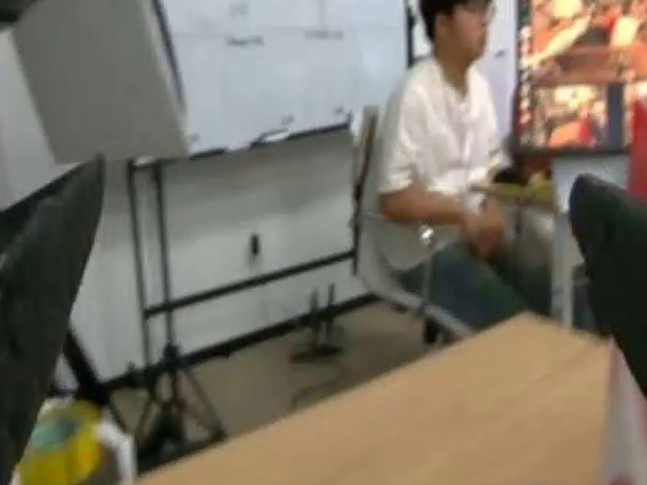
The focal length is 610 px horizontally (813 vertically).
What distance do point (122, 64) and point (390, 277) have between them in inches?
45.07

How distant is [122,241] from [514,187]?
1869 mm

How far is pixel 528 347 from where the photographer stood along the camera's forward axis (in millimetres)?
890

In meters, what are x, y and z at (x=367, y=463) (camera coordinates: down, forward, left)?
(0.176, 0.660, -0.046)

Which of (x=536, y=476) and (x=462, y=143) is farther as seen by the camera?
(x=462, y=143)

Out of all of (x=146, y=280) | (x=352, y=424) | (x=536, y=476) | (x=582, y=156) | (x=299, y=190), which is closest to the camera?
(x=536, y=476)

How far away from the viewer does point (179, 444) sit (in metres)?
2.287

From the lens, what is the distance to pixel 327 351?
3196 millimetres

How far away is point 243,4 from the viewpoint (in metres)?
2.830

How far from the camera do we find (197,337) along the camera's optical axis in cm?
303.9

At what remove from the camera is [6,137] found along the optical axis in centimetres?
250.1

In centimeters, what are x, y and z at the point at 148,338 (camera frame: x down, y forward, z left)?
(31.5, 263.1, 76.9)

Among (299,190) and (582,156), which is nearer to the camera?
(582,156)

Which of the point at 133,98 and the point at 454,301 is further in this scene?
the point at 454,301

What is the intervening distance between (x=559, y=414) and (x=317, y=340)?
261.3cm

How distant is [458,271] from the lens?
2045 millimetres

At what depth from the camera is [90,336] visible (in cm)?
282.9

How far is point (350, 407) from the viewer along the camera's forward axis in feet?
2.522

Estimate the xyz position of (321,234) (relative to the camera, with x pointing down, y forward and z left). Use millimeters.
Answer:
(-40, 3415, 14)

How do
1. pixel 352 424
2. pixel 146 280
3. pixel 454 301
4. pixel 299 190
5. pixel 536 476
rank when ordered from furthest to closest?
pixel 299 190 → pixel 146 280 → pixel 454 301 → pixel 352 424 → pixel 536 476

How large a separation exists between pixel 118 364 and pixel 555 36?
226.9 centimetres

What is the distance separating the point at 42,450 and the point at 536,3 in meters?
1.349

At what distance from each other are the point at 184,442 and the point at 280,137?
1196 millimetres
